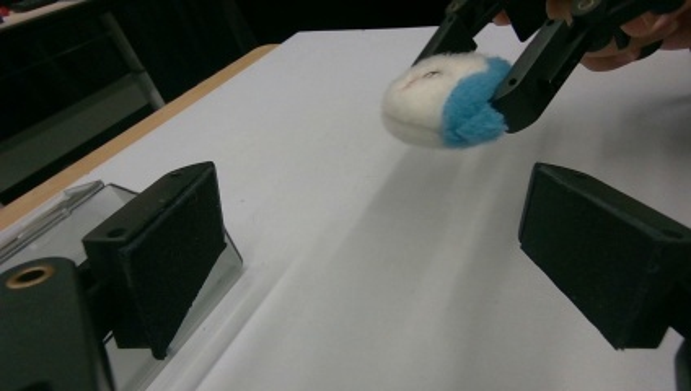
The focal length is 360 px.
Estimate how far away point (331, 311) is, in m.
0.192
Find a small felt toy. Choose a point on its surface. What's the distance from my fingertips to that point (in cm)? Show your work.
Where the fingertips would meet: pixel (377, 202), depth ≈ 11.2 cm
Small felt toy: pixel (440, 114), depth ≈ 13.5 cm
Ahead = object depth − fingertip depth = 13.5 − 11.2 = 2.3 cm
Right of the fingertips ≈ 2.7 cm
Down from the fingertips ≈ -3.3 cm
Total distance = √(ahead² + right² + down²) = √(2.3² + 2.7² + (-3.3)²) = 4.8 cm
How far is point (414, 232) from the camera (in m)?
0.222
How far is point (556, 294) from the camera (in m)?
0.173
